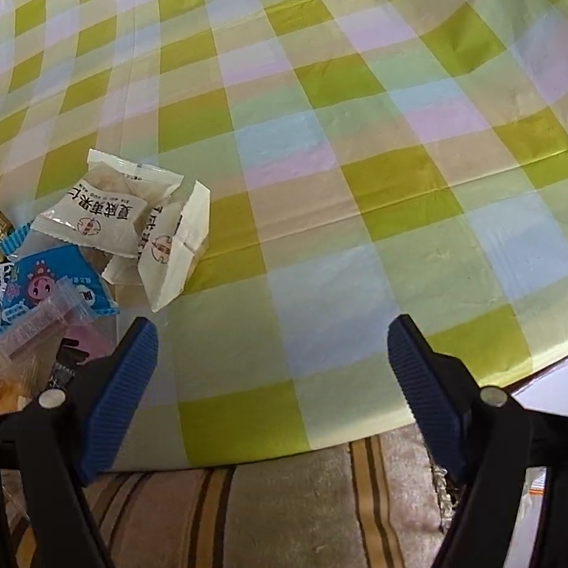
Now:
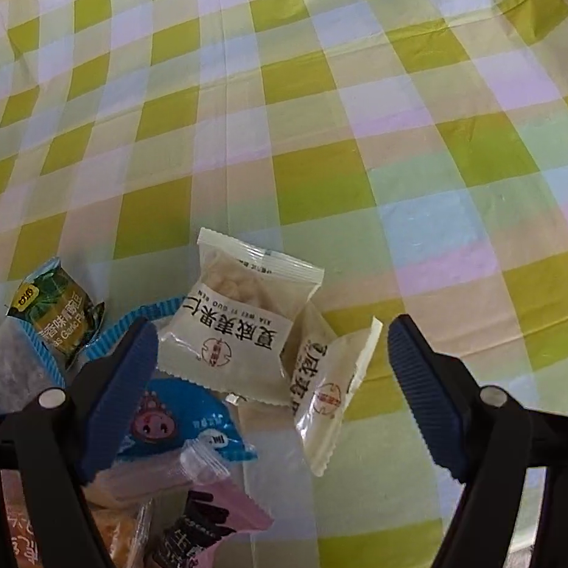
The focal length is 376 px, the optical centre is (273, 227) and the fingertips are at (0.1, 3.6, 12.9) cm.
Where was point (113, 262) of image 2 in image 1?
[35, 201]
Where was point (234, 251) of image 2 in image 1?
[114, 165]
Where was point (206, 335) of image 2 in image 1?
[82, 215]
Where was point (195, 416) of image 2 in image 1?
[70, 275]
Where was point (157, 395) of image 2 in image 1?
[45, 262]
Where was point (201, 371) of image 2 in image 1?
[75, 237]
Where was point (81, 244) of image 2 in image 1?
[12, 194]
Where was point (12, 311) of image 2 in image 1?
out of view
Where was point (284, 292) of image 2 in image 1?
[147, 188]
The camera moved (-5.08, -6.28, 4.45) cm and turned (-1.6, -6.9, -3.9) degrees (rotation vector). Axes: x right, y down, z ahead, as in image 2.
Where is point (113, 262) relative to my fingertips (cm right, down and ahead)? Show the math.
In image 1: (35, 201)
Lens distortion: too large to triangulate
Estimated depth ≈ 23.1 cm
Right of the camera ≈ -10.6 cm
Down from the camera ≈ 2.3 cm
Offset = (right, down, depth) - fingertips = (-10.6, 2.3, 23.1) - (0.1, 3.6, 12.9) = (-10.7, -1.3, 10.2) cm
If I closed now, would that point be between the fingertips? no
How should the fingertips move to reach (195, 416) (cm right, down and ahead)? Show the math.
In image 1: (70, 275)
Lens distortion: too large to triangulate
Estimated depth ≈ 13.6 cm
Right of the camera ≈ -3.2 cm
Down from the camera ≈ 7.7 cm
Offset = (right, down, depth) - fingertips = (-3.2, 7.7, 13.6) - (0.1, 3.6, 12.9) = (-3.3, 4.1, 0.7) cm
If I closed now, would that point be between the fingertips? no
